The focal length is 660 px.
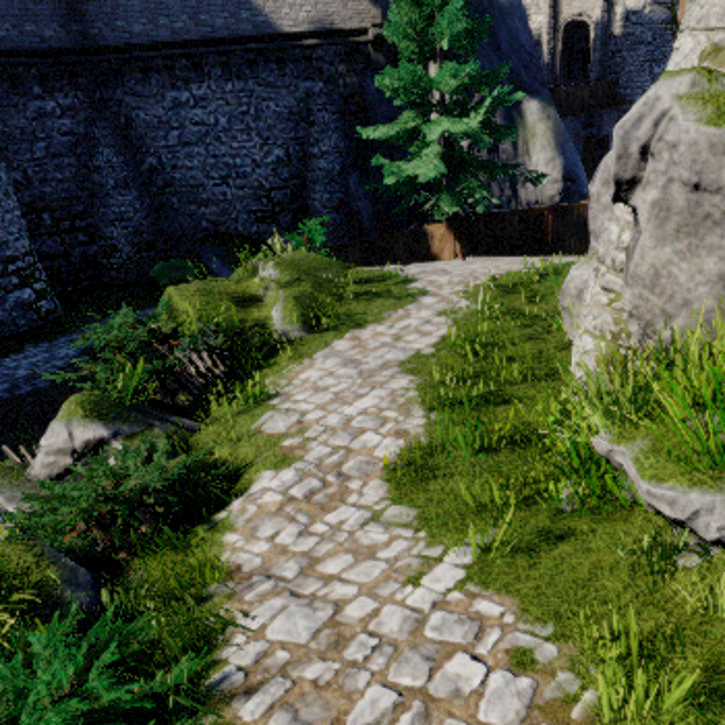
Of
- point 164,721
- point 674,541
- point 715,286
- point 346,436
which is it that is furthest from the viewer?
point 346,436

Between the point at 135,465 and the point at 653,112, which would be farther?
the point at 135,465

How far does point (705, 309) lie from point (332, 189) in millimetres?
21161

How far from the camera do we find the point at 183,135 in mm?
27164

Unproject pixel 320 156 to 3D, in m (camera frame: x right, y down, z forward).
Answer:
(-1.42, -7.39, 26.03)

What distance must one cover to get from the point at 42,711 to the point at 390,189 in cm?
2154

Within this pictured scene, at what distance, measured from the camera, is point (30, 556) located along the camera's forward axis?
5.88 meters

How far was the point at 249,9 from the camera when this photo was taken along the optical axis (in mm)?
24896

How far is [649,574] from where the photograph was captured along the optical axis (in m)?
4.53

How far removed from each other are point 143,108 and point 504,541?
84.6 feet

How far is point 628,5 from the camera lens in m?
35.9

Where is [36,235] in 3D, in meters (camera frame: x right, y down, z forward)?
(-11.91, -4.45, 26.60)

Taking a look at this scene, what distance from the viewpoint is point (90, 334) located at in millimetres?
11150

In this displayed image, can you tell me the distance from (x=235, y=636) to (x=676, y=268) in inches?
200

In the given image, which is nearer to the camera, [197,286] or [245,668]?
[245,668]

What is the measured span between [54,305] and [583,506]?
22541mm

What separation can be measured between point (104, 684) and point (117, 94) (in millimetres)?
26575

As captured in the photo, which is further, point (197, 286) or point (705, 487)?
point (197, 286)

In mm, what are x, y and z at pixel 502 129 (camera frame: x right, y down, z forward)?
(4206, -6687, 20295)

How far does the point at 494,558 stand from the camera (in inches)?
204

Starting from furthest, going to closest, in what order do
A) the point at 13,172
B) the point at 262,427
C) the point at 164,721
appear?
the point at 13,172 > the point at 262,427 > the point at 164,721

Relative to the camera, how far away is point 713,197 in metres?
5.56

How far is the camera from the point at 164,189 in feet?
91.8
